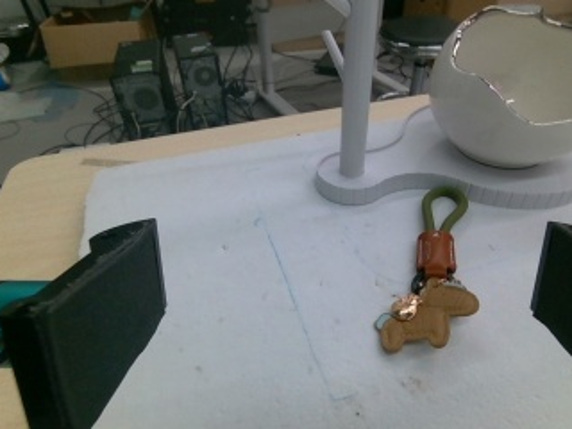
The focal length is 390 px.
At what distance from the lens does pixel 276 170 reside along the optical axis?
34.6 centimetres

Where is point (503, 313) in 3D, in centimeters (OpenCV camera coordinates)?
(12.9, 5.9, 22.1)

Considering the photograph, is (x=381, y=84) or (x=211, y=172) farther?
(x=381, y=84)

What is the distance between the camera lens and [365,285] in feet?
0.801

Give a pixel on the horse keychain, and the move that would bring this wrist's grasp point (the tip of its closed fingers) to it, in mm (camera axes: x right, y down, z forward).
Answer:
(426, 292), offset (66, 38, 110)

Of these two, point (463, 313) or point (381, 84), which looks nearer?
point (463, 313)

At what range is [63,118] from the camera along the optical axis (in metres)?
1.907

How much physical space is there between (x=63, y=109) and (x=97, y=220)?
2000 mm

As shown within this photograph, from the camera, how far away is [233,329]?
22.6 cm

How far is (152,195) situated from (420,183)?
220mm

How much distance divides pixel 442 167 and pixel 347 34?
0.446 feet

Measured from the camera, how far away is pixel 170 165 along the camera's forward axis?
36.1cm

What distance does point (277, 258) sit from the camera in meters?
0.265

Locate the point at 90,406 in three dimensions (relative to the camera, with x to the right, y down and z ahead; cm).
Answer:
(-3.1, 3.0, 6.2)

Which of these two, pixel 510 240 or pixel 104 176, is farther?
pixel 104 176

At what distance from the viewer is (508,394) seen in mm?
187

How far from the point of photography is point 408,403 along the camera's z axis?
187mm

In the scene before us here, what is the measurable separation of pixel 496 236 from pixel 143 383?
244 mm
